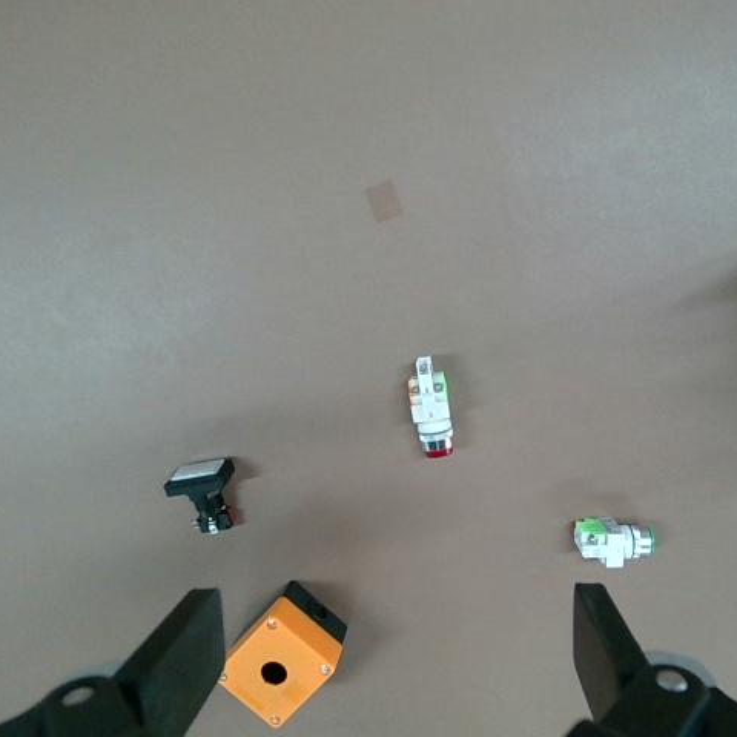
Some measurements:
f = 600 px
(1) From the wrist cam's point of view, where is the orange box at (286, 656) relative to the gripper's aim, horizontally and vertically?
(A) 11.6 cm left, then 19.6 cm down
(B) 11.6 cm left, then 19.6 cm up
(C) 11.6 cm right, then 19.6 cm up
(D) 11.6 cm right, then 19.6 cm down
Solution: A
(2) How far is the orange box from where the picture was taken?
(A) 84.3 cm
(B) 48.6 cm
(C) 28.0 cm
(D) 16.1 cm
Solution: B
